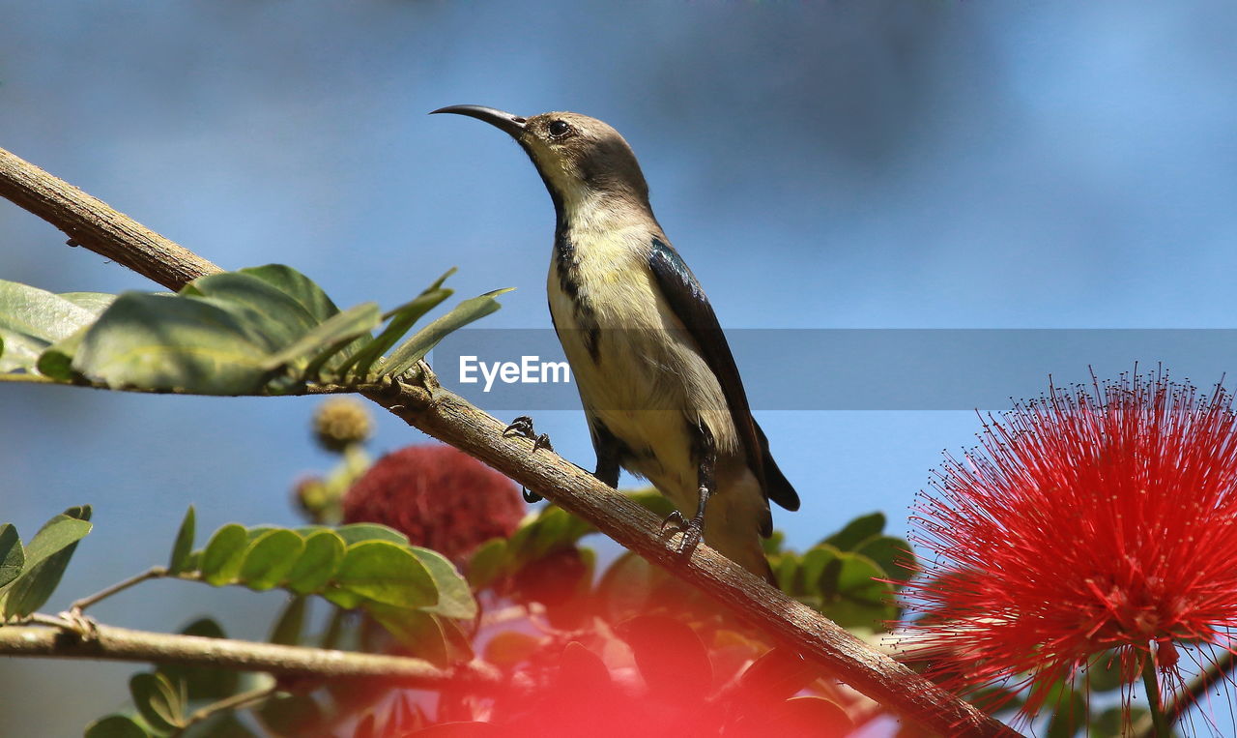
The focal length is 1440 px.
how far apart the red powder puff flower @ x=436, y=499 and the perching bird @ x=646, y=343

4.4 cm

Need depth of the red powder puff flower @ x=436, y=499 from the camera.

21.9 cm

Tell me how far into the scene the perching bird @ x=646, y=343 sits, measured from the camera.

23.7 cm

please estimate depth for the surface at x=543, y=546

20.7 cm

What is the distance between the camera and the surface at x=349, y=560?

17.8 cm

